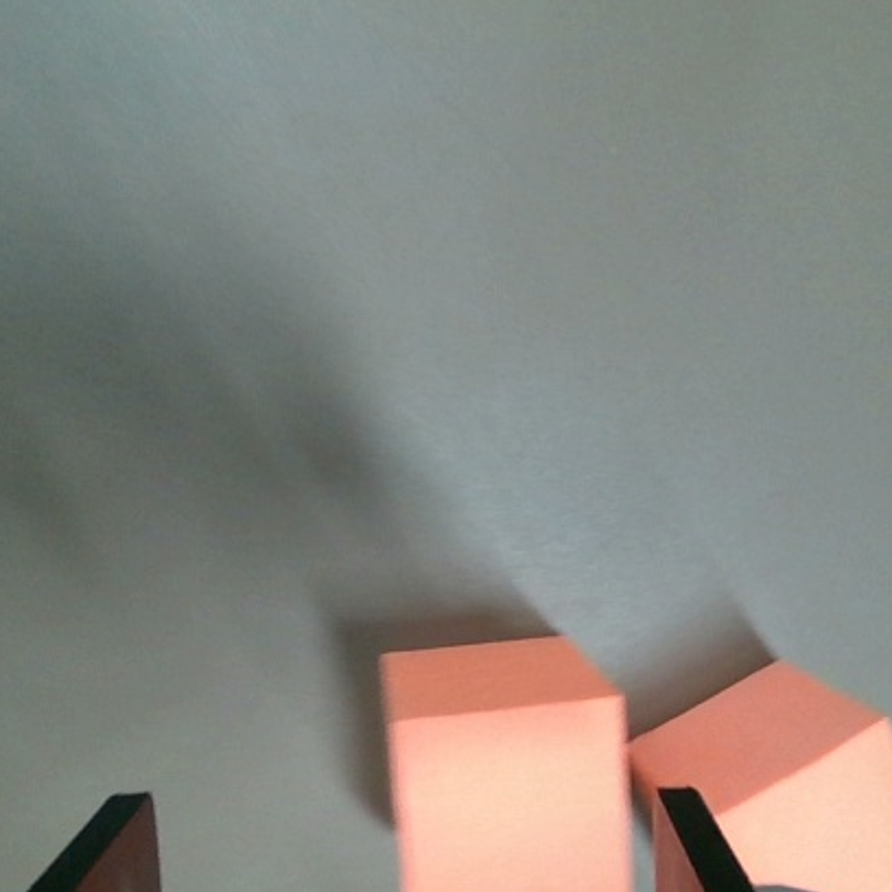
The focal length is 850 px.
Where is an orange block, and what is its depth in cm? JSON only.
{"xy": [506, 731], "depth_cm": 22.0}
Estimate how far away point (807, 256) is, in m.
0.280
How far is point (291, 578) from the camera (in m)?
0.265
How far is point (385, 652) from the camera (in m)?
0.270
